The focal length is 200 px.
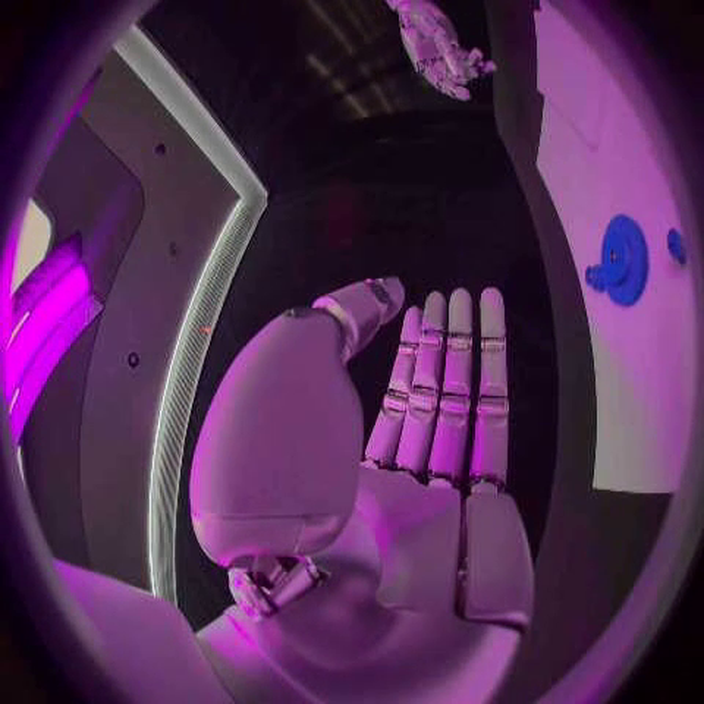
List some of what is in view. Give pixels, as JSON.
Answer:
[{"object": "board", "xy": [616, 383]}]

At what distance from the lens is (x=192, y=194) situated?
100.8 cm
